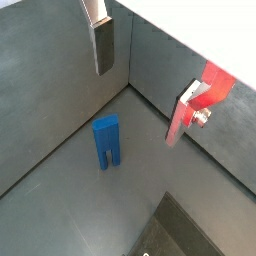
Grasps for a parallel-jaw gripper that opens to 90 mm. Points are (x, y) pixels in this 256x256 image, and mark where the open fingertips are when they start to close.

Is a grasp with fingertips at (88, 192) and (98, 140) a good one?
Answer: No

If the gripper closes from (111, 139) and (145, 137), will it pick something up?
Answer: No

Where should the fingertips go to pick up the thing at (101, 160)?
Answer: [[85, 156], [126, 121]]

